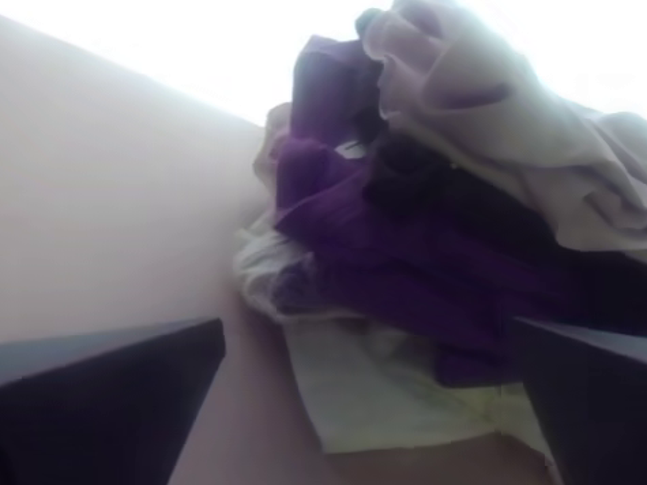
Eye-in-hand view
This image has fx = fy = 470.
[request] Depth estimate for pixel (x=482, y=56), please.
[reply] 7.3 inches
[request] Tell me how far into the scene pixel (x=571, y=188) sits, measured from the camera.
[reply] 8.1 inches
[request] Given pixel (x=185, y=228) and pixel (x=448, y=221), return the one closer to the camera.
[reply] pixel (x=448, y=221)
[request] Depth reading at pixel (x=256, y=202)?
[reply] 15.4 inches
